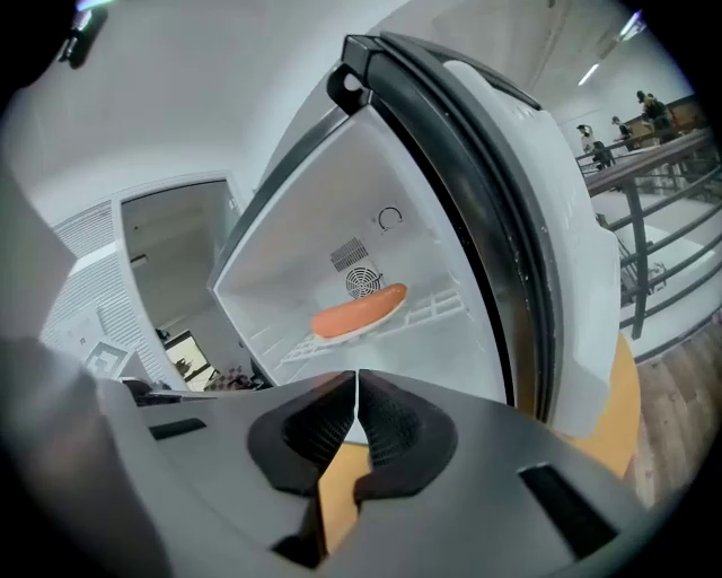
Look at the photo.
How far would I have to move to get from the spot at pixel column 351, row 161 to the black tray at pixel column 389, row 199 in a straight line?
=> Not visible.
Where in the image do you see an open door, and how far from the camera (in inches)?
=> column 474, row 204, 3.0 inches
